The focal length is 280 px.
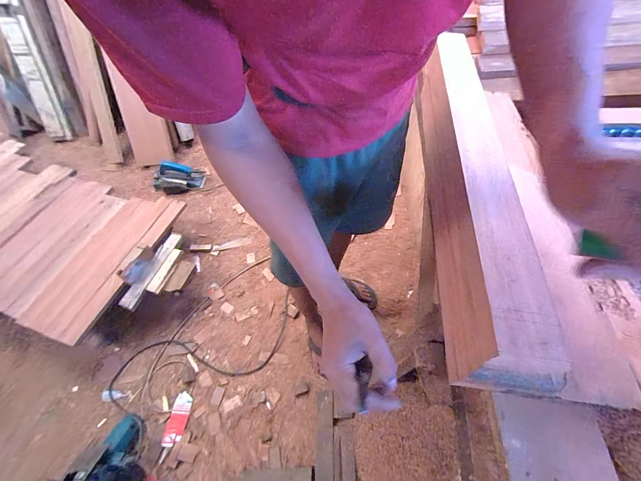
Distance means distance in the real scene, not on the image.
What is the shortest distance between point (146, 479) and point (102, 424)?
26.2cm

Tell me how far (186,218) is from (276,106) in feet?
4.36

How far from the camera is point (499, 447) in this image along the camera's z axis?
13.95 inches

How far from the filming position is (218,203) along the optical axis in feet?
5.25

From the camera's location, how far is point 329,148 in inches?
18.08

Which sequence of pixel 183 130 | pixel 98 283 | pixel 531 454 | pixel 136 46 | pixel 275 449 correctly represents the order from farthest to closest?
1. pixel 183 130
2. pixel 98 283
3. pixel 275 449
4. pixel 531 454
5. pixel 136 46

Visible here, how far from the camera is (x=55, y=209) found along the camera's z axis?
129.1 cm

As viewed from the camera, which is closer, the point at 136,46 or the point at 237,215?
the point at 136,46

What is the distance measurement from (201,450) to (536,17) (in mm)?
1292

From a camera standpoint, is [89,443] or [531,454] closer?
[531,454]

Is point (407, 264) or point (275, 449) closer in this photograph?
point (275, 449)

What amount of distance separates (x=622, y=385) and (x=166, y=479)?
3.950 feet

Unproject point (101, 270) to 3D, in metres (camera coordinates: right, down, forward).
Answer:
(-0.836, 0.116, 1.082)

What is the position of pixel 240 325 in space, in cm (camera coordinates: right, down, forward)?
(-33.2, 35.3, 117.8)

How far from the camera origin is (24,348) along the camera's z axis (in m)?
1.24

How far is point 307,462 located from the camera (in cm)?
88.1

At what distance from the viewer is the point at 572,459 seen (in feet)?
1.10

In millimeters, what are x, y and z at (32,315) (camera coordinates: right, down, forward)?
(-1021, 265, 1006)

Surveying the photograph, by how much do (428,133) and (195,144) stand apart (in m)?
1.73

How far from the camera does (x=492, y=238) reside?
0.35 metres

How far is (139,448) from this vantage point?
3.057ft

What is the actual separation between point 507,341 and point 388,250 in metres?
1.11

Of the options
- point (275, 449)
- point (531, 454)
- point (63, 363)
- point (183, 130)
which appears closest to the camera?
point (531, 454)
